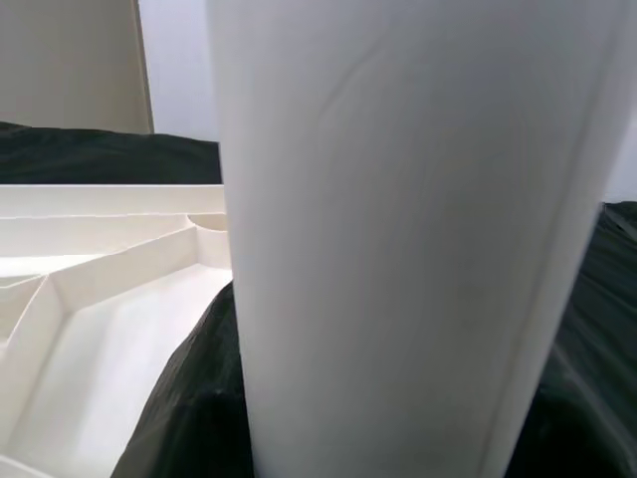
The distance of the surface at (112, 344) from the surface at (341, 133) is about 21.6 cm.
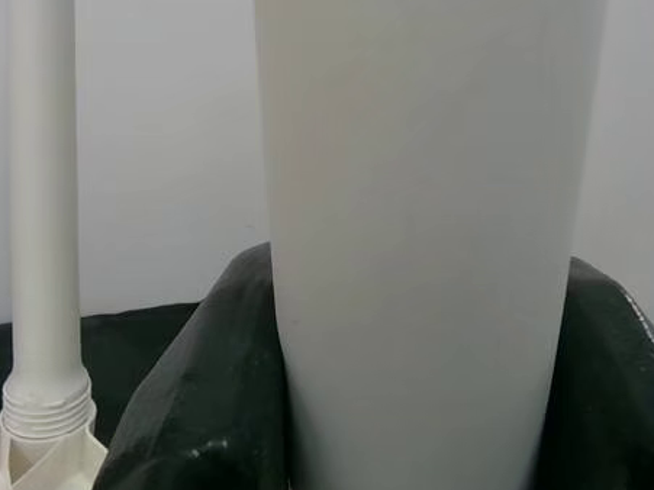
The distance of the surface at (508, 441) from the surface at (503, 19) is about 4.4 cm.
